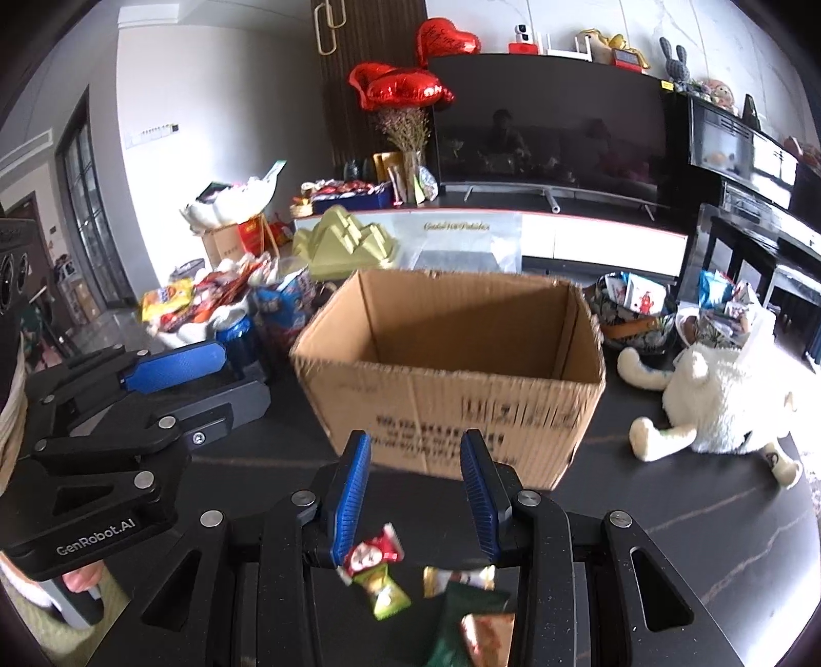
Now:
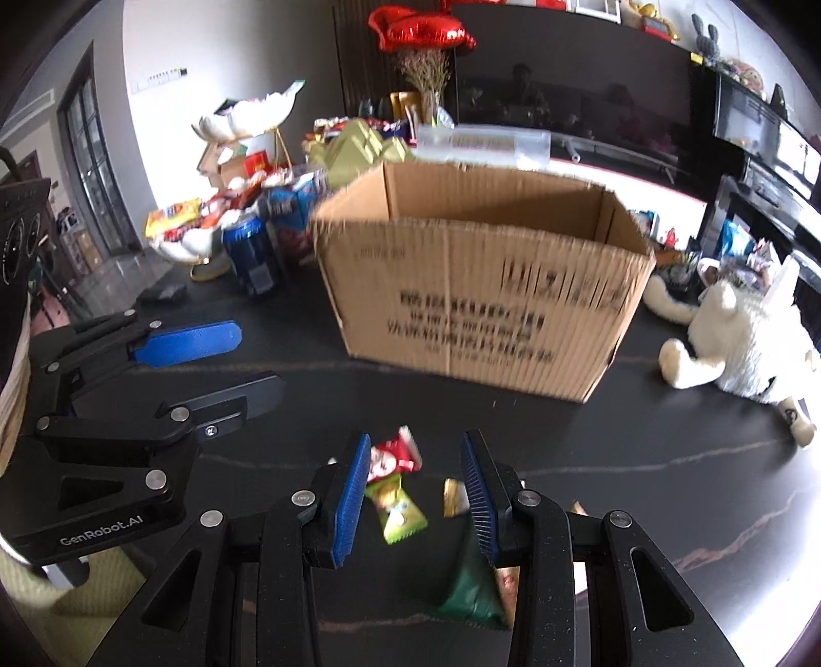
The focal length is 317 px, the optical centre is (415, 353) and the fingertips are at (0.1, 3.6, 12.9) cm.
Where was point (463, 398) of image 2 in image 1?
[440, 494]
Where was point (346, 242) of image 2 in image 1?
[324, 377]
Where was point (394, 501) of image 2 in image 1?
[381, 586]
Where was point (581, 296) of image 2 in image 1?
[535, 420]
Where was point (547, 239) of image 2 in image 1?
[499, 380]
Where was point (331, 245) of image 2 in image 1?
[312, 377]
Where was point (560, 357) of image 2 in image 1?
[523, 462]
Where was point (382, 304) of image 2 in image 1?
[361, 423]
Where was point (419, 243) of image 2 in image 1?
[387, 384]
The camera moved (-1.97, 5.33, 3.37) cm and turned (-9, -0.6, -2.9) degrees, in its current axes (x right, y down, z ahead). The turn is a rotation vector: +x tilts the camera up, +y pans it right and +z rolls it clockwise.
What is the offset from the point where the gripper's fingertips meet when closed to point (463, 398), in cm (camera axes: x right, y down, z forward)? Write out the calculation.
Same point in image 1: (440, 494)
Lens distortion: too large to triangulate
Depth by eye ≈ 27.0 cm
Right of the camera = (x − centre x) × depth / focal length = (463 − 415) × 27.0 / 317 = 4.1 cm
Down from the camera = (y − centre y) × depth / focal length = (398 − 353) × 27.0 / 317 = 3.8 cm
Offset = (right, down, depth) − fingertips = (4.1, 3.8, 27.0) − (0.1, 3.6, 12.9) = (4.0, 0.2, 14.1) cm
Between the fingers? no
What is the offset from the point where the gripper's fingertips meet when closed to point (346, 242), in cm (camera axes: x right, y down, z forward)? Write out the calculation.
Same point in image 1: (324, 377)
Lens distortion: too large to triangulate
Depth by eye ≈ 20.3 cm
Right of the camera ≈ -4.7 cm
Down from the camera ≈ -7.6 cm
Offset = (right, down, depth) − fingertips = (-4.7, -7.6, 20.3) − (0.1, 3.6, 12.9) = (-4.8, -11.2, 7.4) cm
Between the fingers? no
